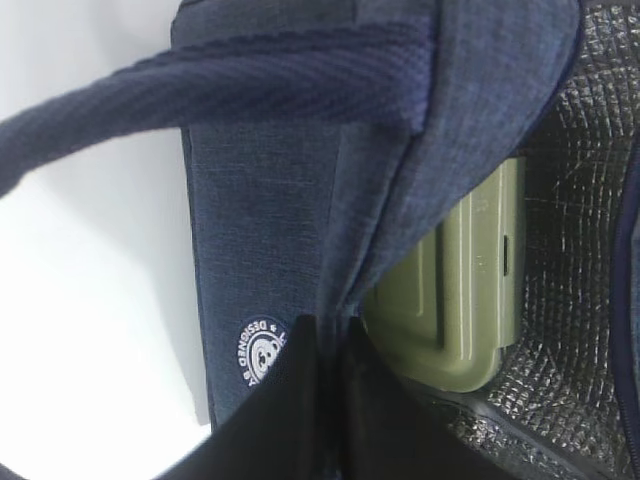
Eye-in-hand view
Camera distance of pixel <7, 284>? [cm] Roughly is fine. The depth of pixel <7, 284> is 21 centimeters.
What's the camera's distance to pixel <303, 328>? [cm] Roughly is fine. The depth of pixel <303, 328> is 11 centimeters.
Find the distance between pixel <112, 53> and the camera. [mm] The distance between the lens and pixel <112, 53> is 220 millimeters.
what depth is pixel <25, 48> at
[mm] Looking through the camera, pixel <25, 48> is about 200 millimeters away.
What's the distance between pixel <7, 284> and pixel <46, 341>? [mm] A straight line from pixel <7, 284> to pixel <46, 341> would be 31 millimeters long.
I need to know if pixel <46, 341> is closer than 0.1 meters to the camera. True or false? False
